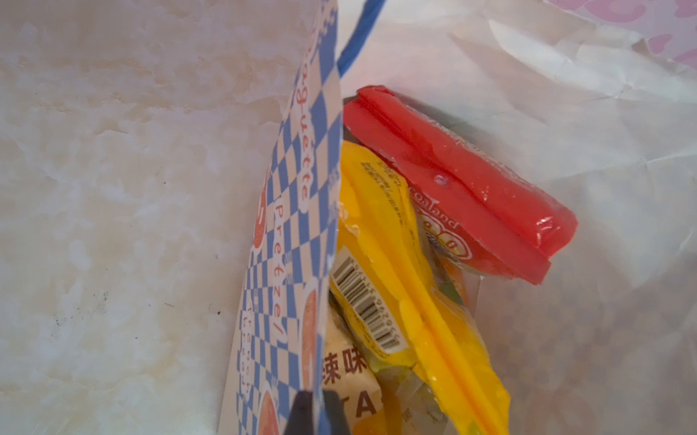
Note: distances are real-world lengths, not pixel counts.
Distance between the spot at (33, 313) and the spot at (58, 411) please
Approx. 76 millimetres
What's the distance between the spot at (113, 391) and the spot at (294, 132)?
Approx. 293 millimetres
Along the viewing direction, how far away is the spot at (113, 391)?
Approx. 271 millimetres
